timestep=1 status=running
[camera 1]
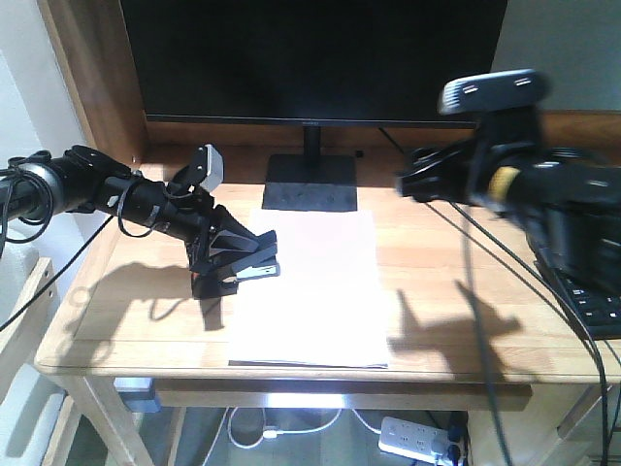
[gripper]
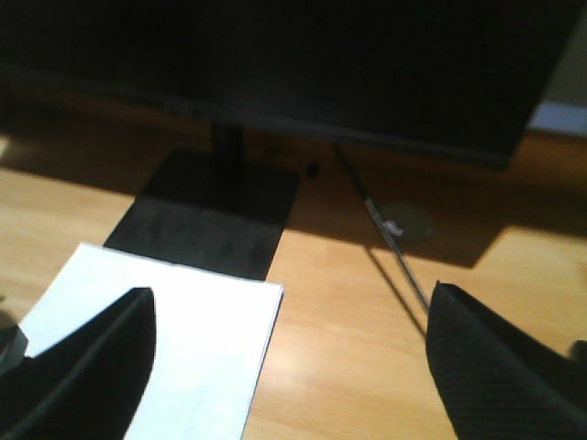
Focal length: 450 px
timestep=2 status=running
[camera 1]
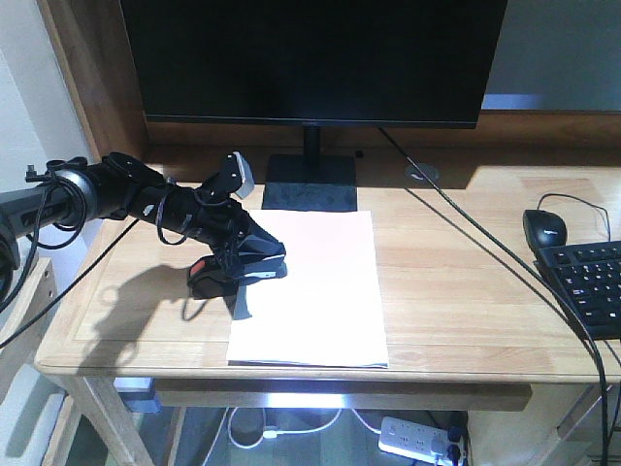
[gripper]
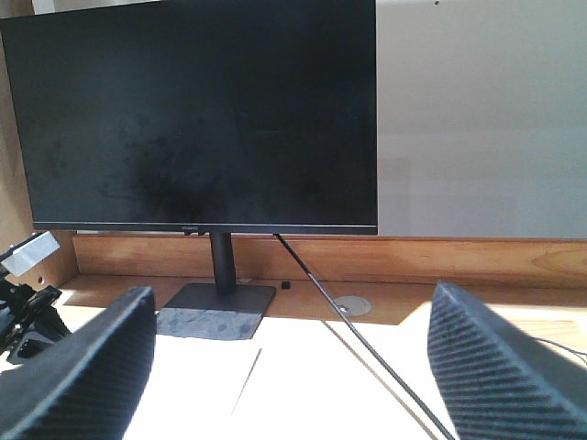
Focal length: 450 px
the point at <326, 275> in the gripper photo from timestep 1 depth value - 47.7 cm.
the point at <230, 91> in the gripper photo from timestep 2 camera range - 60.7 cm.
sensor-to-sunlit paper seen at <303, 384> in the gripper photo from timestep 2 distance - 56.5 cm.
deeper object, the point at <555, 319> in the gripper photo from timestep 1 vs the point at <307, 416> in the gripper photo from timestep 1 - The point at <555, 319> in the gripper photo from timestep 1.
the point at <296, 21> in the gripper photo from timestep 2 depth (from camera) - 56.7 cm.
